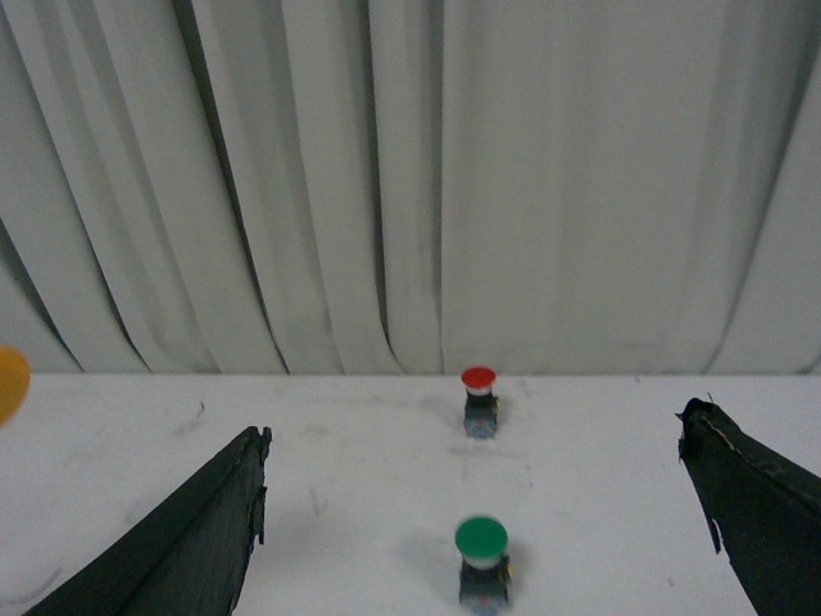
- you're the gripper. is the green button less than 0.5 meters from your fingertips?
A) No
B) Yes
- B)
